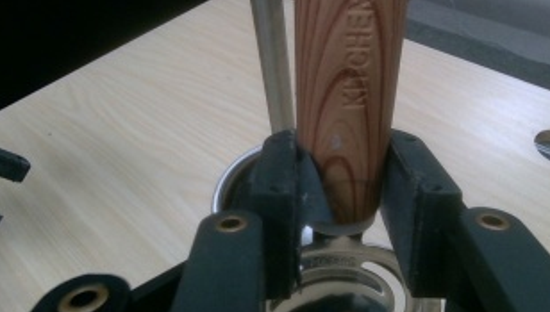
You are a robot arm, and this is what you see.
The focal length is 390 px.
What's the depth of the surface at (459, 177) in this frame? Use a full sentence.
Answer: From the viewpoint of this photo, the surface at (459, 177) is 35.7 cm away.
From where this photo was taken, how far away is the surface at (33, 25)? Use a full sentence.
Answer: Relative to the camera, the surface at (33, 25) sits at a depth of 118.4 cm.
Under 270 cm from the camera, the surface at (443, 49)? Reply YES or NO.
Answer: YES
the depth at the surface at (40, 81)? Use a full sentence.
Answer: The surface at (40, 81) appears at a camera distance of 128.0 cm.
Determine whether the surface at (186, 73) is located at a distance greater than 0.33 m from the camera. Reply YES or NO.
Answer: YES
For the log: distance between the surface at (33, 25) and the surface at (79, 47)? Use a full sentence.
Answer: The segment joining the surface at (33, 25) and the surface at (79, 47) has a length of 15.5 cm.
